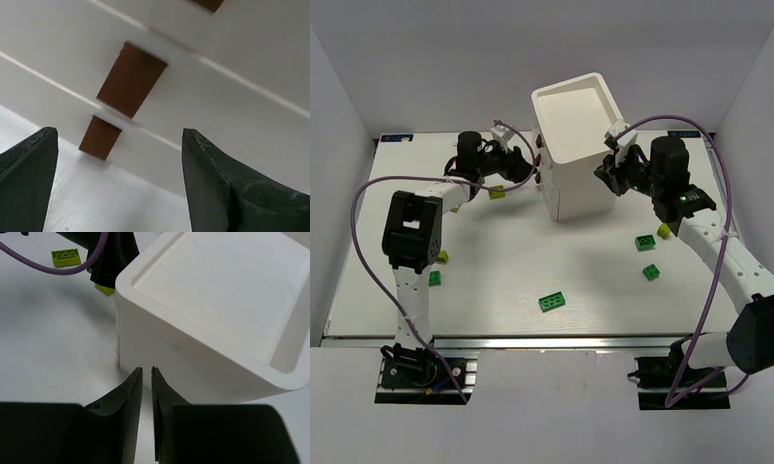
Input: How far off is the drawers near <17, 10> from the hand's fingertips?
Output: 7.3 centimetres
